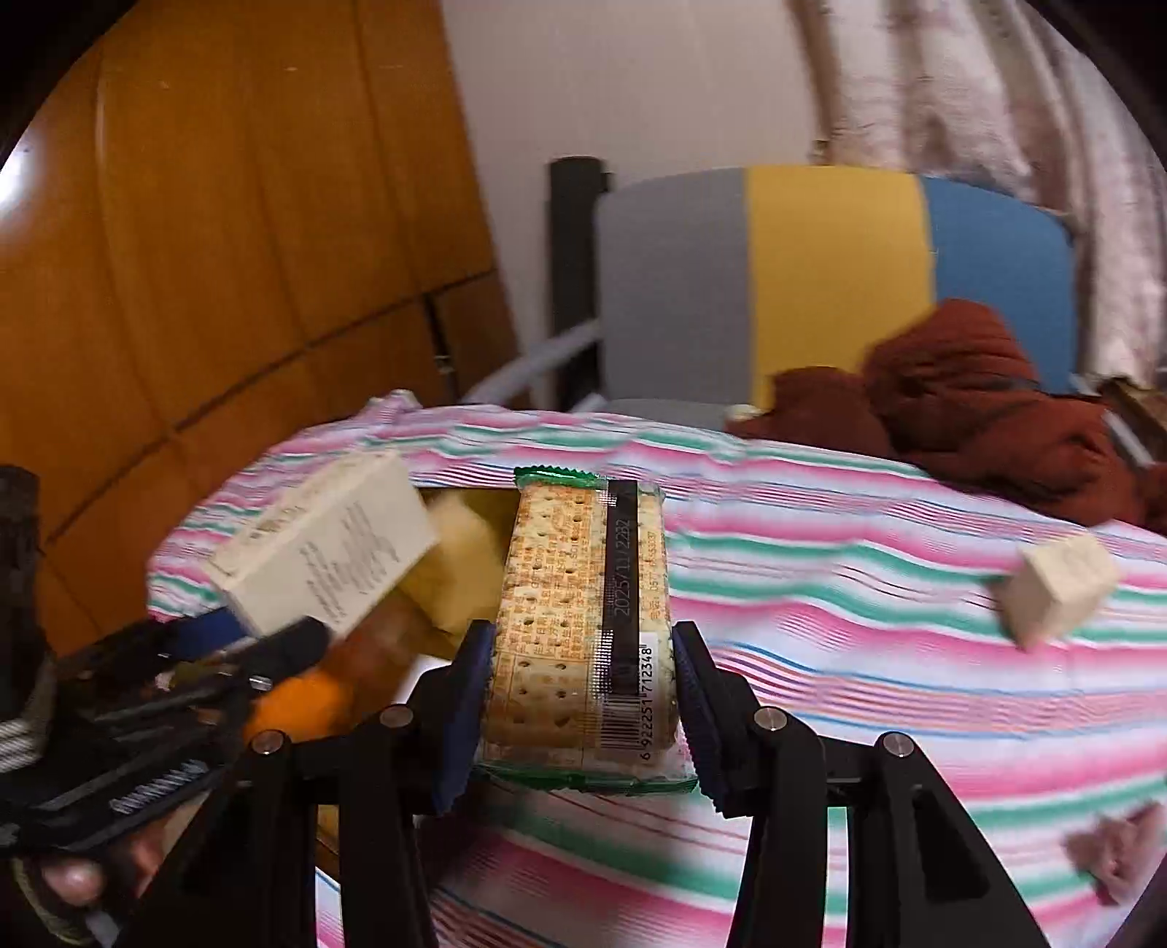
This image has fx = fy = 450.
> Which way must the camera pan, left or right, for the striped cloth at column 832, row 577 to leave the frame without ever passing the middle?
Left.
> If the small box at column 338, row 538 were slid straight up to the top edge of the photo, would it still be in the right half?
No.
